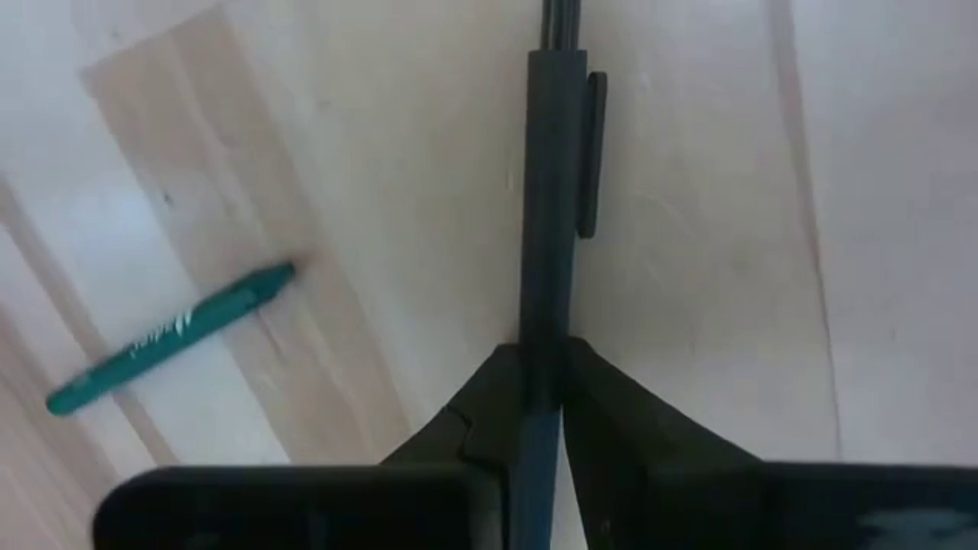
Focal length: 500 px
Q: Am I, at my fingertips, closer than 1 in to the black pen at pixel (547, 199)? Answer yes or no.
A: No
